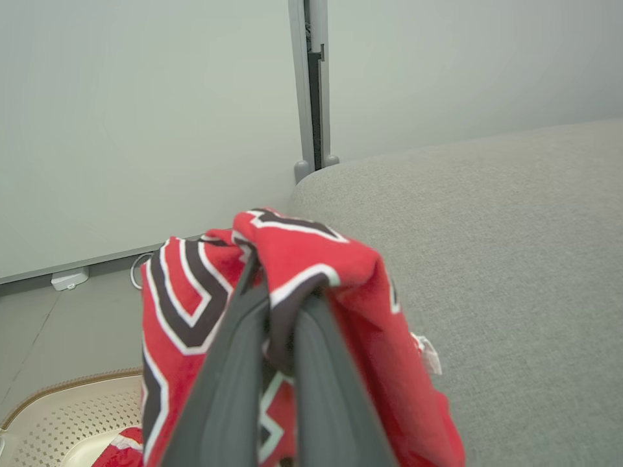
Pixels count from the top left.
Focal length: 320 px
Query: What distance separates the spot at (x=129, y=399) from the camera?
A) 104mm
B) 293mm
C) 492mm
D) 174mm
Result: C)
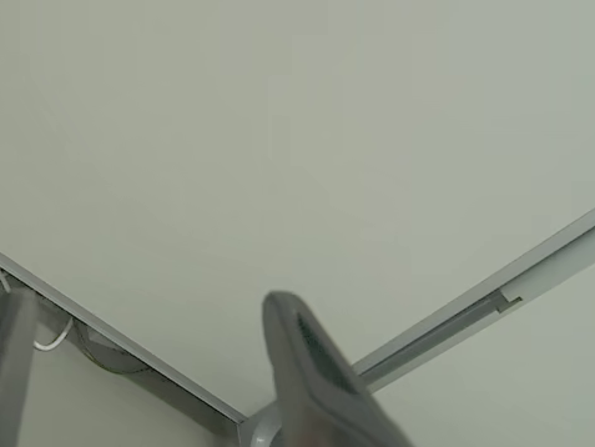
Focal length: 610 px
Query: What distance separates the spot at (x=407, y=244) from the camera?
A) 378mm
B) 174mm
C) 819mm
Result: C)
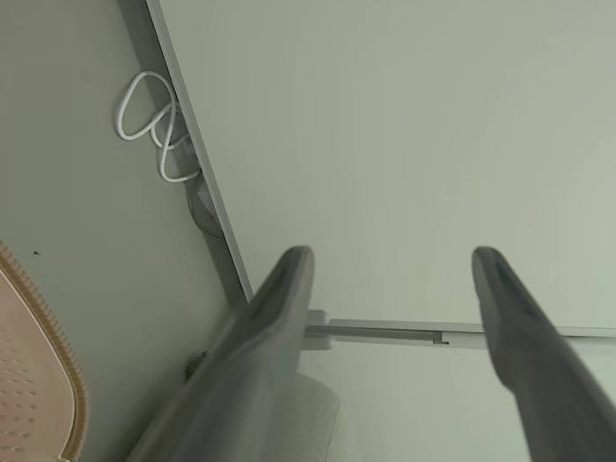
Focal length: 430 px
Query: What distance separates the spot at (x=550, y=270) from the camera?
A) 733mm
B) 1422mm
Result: A)
